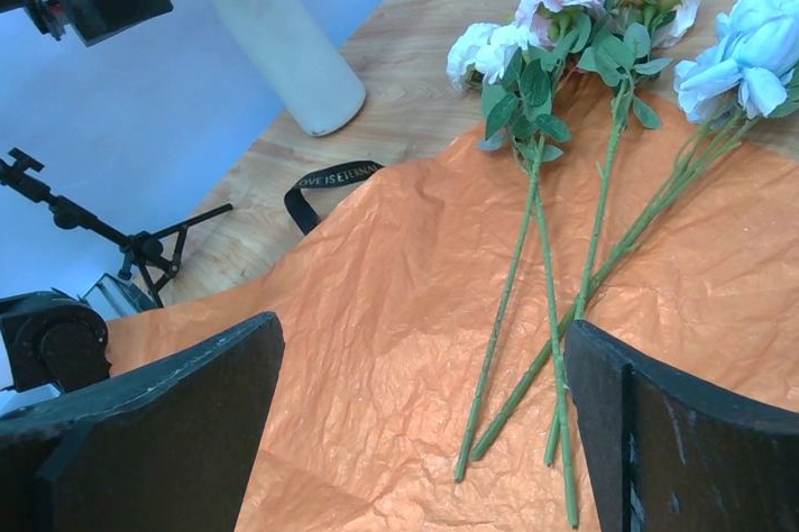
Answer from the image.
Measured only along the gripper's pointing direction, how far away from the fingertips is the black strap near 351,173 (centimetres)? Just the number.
33.8
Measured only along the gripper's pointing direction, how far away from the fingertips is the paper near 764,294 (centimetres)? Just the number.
8.4
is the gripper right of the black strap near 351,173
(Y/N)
Y
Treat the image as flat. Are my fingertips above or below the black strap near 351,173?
below
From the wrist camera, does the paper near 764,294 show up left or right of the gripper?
right
